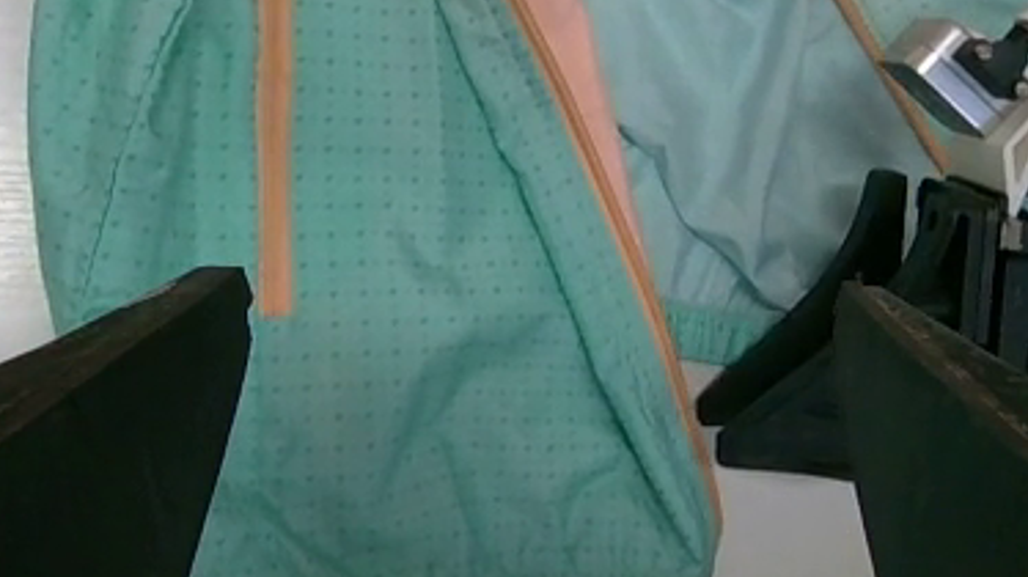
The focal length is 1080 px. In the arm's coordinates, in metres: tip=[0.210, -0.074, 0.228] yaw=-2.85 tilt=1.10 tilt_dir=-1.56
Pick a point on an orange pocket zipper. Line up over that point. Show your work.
Orange pocket zipper: at (278, 97)
Where the gripper would land: (229, 318)
Error right in the picture ≈ 0.011 m
Error up in the picture ≈ 0.072 m
Picture right, in the arm's axes = (cos(yaw), sin(yaw)) = (cos(-2.85), sin(-2.85)) = (-0.958, -0.287)
Picture up, in the arm's axes = (-sin(yaw), cos(yaw)) = (0.287, -0.958)
Move = error right × picture right + error up × picture up = 0.011 × (-0.958, -0.287) + 0.072 × (0.287, -0.958) = (0.010, -0.072) m
Target = tip + move = (0.210, -0.074) + (0.010, -0.072) = (0.220, -0.146) m
Length of the move = √(0.010² + (-0.072)²) = 0.073 m
Lined up already (within 0.02 m)? 0.073 ≥ 0.02, so no
